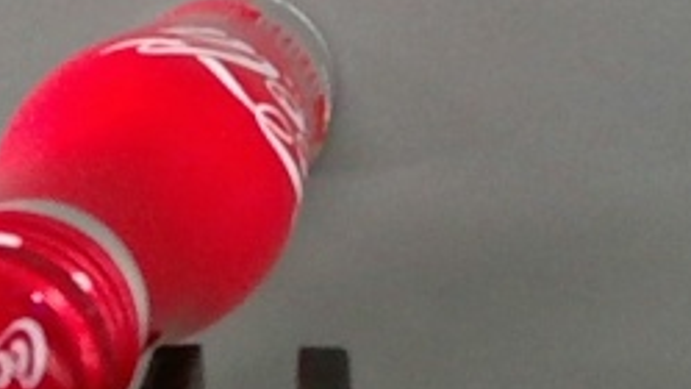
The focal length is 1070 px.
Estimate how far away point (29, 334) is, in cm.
10.9
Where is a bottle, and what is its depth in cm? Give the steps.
Location: (151, 170)
Edges: (0, 139), (193, 332)
Size in pixels = sqrt((193 - 0)^2 + (332 - 139)^2) = 273 px
Real size ≈ 4.0 cm
Distance from the camera = focal length * real size / size in pixels = 1070 * 4.0 / 273 = 15.7 cm
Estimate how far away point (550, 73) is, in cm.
28.6
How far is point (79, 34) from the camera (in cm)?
29.0
